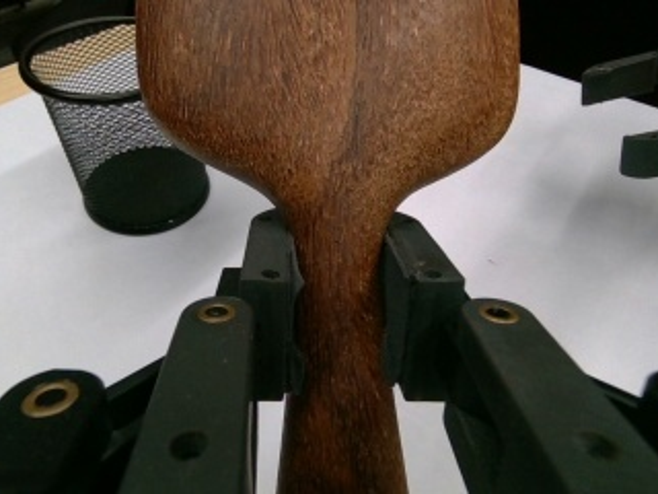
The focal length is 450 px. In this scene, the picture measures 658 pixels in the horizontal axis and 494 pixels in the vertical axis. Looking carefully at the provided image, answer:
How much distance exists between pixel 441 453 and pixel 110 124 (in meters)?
0.23

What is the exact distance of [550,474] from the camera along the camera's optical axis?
4.7 centimetres

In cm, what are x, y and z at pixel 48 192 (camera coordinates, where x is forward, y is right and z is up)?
(28.9, -18.9, 3.7)

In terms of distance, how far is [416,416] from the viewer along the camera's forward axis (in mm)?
219

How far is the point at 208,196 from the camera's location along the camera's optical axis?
0.992 feet

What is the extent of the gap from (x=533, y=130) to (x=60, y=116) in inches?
14.27

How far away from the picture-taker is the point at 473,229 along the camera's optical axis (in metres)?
0.31

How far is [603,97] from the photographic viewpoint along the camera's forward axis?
30.5 cm

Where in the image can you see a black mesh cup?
(114, 132)

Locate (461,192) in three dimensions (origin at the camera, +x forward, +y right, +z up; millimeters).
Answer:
(333, 96, 40)

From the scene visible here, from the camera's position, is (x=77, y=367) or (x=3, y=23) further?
(x=3, y=23)

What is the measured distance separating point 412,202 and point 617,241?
141 mm

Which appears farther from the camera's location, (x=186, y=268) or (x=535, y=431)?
(x=186, y=268)

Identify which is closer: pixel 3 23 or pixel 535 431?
pixel 535 431

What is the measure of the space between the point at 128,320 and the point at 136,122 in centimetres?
10.4

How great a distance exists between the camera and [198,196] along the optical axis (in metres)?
0.29

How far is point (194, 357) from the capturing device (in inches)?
2.35

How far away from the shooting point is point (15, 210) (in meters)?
0.28
